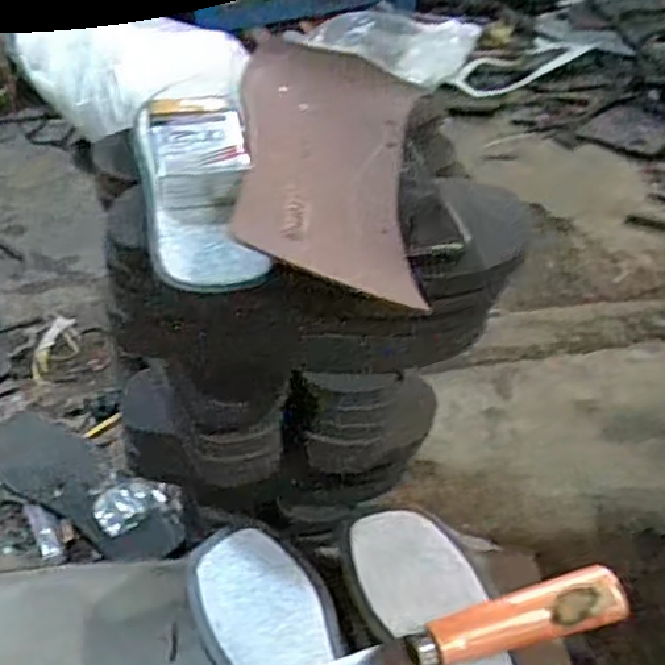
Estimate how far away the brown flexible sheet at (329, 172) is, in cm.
50.5
